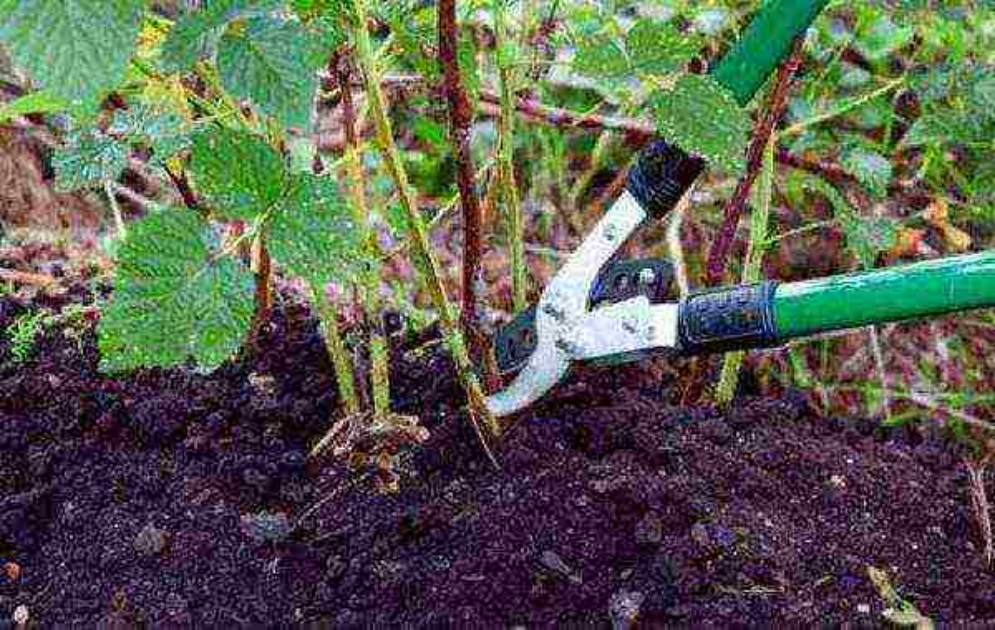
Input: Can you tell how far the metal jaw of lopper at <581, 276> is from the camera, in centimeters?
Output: 137.6 centimeters.
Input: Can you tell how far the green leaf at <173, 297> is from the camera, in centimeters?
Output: 113.4 centimeters.
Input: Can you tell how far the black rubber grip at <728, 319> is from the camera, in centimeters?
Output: 128.4 centimeters.
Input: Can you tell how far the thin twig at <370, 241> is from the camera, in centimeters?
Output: 138.2 centimeters.
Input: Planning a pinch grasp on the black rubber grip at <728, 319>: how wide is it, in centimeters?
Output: 3.9 centimeters.
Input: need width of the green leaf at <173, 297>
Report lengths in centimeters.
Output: 8.8 centimeters.
